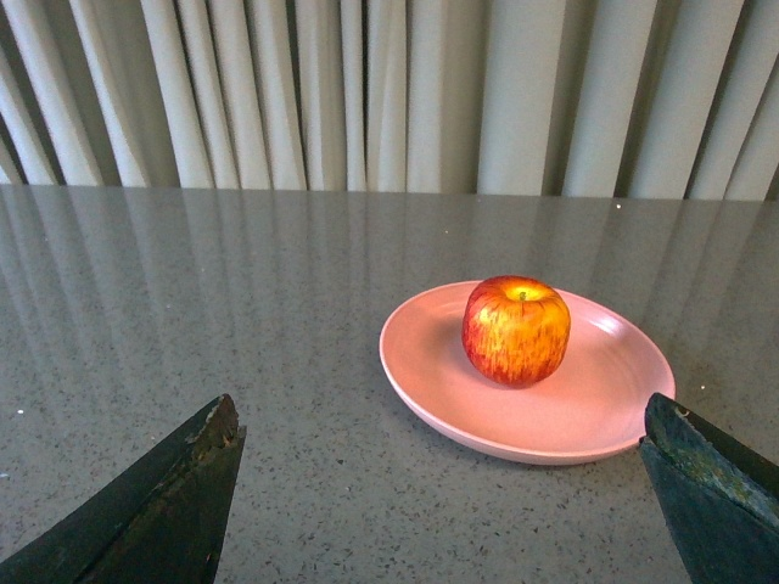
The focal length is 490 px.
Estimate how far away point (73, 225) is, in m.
0.599
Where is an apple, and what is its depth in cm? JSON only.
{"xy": [517, 330], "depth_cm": 30.1}
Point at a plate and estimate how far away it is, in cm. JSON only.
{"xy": [426, 378], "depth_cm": 34.0}
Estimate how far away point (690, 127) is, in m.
0.668
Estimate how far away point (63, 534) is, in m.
0.063
